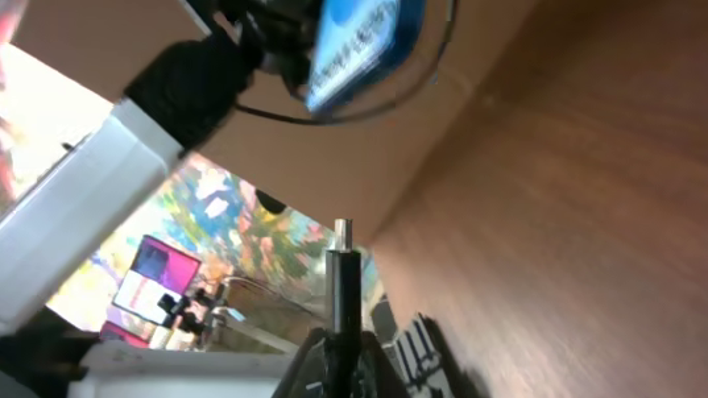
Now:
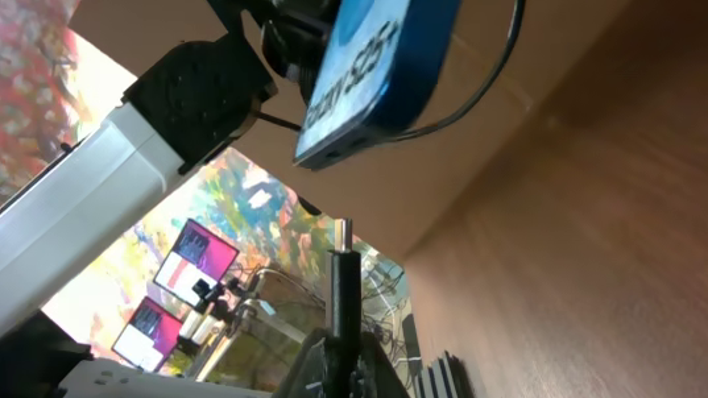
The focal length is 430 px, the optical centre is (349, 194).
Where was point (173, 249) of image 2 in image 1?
[131, 268]
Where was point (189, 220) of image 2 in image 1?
[145, 237]
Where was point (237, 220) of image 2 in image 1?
[196, 232]
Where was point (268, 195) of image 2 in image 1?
[225, 203]
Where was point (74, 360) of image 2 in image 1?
[86, 344]
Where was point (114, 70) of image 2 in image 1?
[47, 89]
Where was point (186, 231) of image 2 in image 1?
[143, 248]
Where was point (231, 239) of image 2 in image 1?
[191, 251]
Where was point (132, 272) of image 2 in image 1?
[90, 297]
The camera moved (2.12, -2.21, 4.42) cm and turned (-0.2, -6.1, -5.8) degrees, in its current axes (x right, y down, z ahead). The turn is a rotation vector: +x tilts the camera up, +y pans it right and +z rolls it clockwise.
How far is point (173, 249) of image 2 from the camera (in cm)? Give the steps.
Same point in image 1: (131, 268)
Lens distortion: small
With the camera's turn undone = (131, 268) rotated by (0.2, 6.1, 5.8) degrees = (180, 244)
Parallax in x = 180 - 173 = 7 px, too small to triangulate
Depth by eye: about 243.8 cm
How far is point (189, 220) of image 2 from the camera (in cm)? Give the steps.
Same point in image 1: (145, 237)
Lens distortion: small
With the camera's turn undone = (145, 237) rotated by (0.2, 6.1, 5.8) degrees = (196, 216)
Parallax in x = 196 - 189 = 7 px, too small to triangulate
Depth by eye: about 246.1 cm
